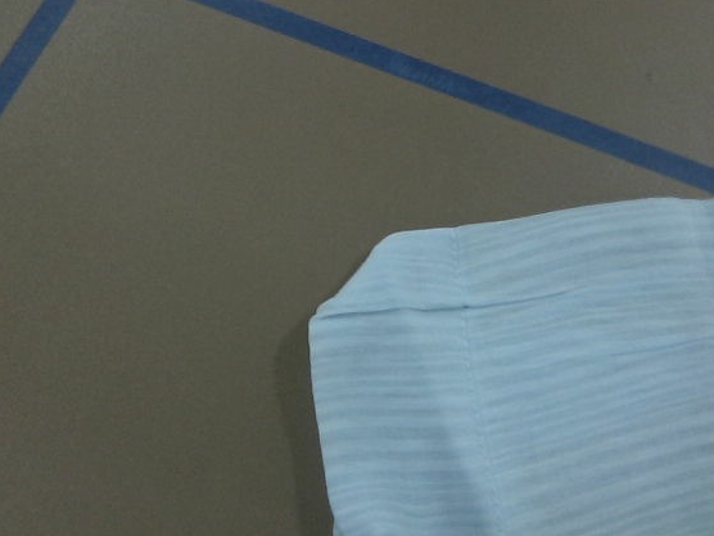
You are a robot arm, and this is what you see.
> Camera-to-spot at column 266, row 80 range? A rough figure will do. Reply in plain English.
The spot at column 266, row 80 appears at a camera distance of 204 millimeters.
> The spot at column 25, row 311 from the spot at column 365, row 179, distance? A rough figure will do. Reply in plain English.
Straight-line distance, the spot at column 25, row 311 to the spot at column 365, row 179: 112 millimeters.
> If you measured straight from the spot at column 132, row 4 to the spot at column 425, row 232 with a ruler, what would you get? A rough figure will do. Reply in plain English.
Between the spot at column 132, row 4 and the spot at column 425, row 232, the distance is 131 millimeters.
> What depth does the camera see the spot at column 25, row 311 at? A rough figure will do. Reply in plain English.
In this image, the depth of the spot at column 25, row 311 is roughly 173 millimeters.
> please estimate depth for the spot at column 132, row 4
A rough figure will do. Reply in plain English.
The spot at column 132, row 4 has a depth from the camera of 208 millimeters.
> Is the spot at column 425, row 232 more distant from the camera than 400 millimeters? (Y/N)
N
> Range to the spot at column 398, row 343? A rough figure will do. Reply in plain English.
The camera's distance to the spot at column 398, row 343 comes out to 174 millimeters.
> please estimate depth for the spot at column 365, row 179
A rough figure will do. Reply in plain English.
The image puts the spot at column 365, row 179 at a depth of 197 millimeters.
